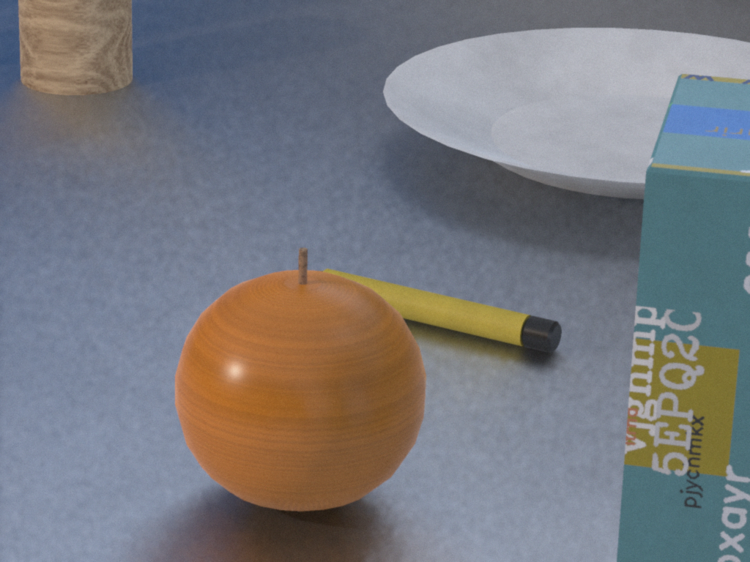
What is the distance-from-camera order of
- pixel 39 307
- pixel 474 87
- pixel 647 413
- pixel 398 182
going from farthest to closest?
pixel 474 87 → pixel 398 182 → pixel 39 307 → pixel 647 413

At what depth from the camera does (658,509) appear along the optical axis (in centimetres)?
44.0

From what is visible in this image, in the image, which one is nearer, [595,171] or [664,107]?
[595,171]

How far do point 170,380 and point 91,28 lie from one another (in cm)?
30.7

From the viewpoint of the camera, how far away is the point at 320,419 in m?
0.63

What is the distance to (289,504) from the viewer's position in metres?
0.64

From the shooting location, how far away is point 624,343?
2.561 ft

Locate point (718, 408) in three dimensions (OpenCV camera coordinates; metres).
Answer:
(0.064, 0.024, 0.430)

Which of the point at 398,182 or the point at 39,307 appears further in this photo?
the point at 398,182

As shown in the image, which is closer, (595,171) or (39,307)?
(39,307)

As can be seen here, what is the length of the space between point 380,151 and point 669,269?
541mm

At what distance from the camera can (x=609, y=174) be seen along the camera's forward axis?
36.52 inches

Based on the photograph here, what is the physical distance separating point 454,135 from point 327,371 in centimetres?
32.9

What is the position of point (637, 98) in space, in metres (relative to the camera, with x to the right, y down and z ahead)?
(0.116, -0.081, 1.023)

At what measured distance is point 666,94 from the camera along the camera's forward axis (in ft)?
3.37

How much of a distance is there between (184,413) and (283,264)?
19.8 cm

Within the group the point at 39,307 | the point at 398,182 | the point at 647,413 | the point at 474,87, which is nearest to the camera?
the point at 647,413

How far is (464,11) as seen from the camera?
3.820ft

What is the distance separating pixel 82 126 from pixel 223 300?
0.34 metres

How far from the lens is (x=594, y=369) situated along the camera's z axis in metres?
0.76

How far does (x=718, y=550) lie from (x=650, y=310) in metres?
0.05

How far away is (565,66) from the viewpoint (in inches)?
40.92

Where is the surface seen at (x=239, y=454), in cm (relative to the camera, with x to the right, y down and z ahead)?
(-3.7, 4.7, 63.2)
